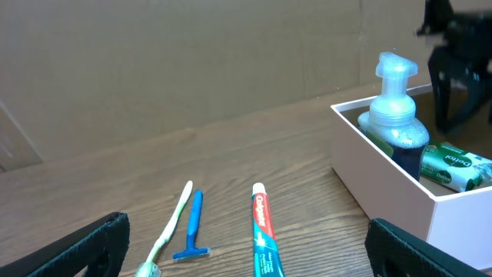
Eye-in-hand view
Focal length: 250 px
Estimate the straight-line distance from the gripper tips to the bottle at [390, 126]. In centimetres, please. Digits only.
22.2

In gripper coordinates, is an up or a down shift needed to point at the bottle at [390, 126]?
down

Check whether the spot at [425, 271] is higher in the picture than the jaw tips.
no

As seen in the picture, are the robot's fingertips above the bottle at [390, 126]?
no

